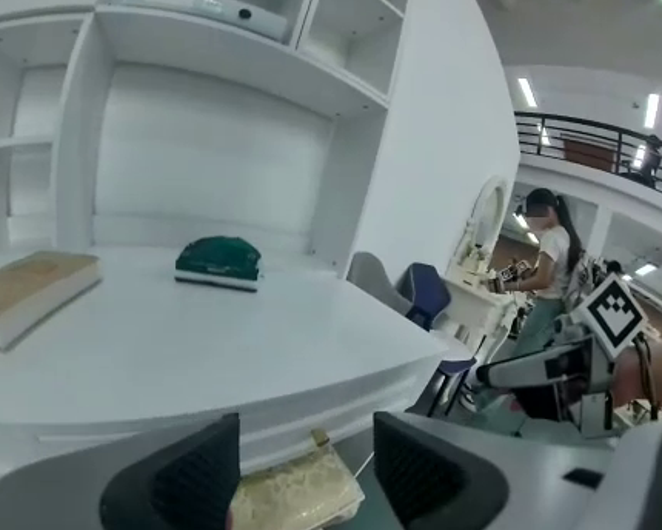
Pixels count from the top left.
> Is point <317, 271> or point <233, 302> the nearer one? Use a full sentence.
Of point <317, 271> and point <233, 302>, the lower depth value goes to point <233, 302>.
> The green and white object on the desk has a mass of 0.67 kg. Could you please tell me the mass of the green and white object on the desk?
0.67 kg
> Depth of point <282, 247> from the viewer? (in cm) Tell me briefly.
Measured from the camera, point <282, 247> is 83.2 centimetres away.
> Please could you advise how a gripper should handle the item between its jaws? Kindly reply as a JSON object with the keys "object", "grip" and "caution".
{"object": "pale yellow packet", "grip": "close the jaws gently on both sides", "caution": "avoid squeezing hard, as the packaging looks soft"}
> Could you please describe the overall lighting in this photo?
Bright, even indoor lighting
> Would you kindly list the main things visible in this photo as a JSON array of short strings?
["white desk with shelves", "green and white object", "thick book-like object", "pale yellow packet", "chairs", "mirror", "person", "black-and-white square marker", "balcony railing", "ceiling lights", "gripper jaws"]
